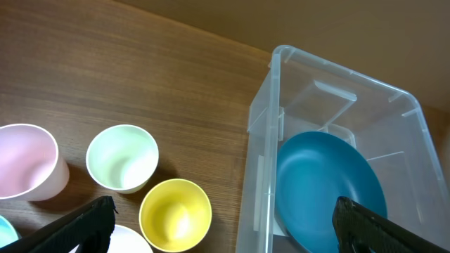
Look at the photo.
If the large blue bowl seen at x=324, y=171 slid sideways at a constant speed, which way, right or left, would get it out of the photo sooner?
A) left
B) right
B
Where, right or left, would the large blue bowl seen at x=324, y=171 be in a top-bottom flipped copy of the picture?
A) right
B) left
A
